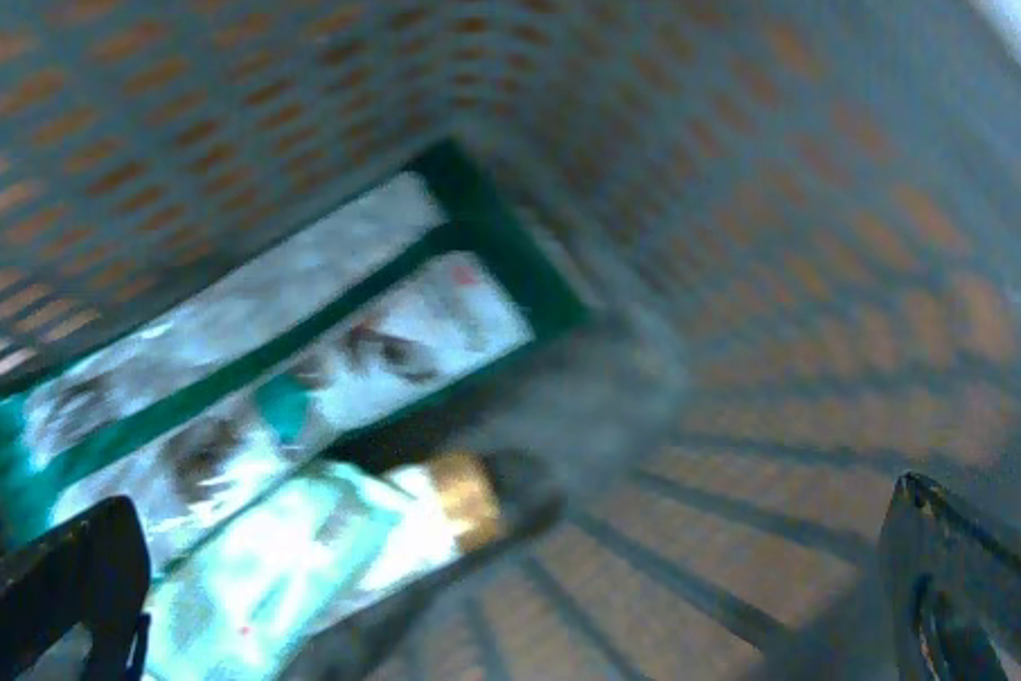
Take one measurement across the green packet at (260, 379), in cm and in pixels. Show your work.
Physical size ~ 30.4 cm
Edge pixels: (0, 524), (530, 230)
Size in the image = sqrt((530 - 0)**2 + (524 - 230)**2) = 606 px
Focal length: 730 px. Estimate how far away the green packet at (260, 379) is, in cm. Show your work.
Depth = focal length * physical size / size in the image = 730 * 30.4 / 606 = 36.6 cm
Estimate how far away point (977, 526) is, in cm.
7.6
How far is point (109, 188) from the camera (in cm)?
29.9
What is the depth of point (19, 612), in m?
0.068
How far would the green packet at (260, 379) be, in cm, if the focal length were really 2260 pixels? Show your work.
Depth = focal length * physical size / size in the image = 2260 * 30.4 / 606 = 113.4 cm
